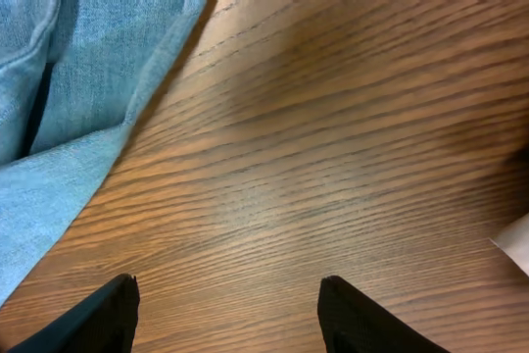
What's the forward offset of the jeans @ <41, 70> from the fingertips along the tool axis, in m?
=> 0.108m.
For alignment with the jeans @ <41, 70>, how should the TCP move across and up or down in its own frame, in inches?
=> Left 4.0in; up 2.0in.
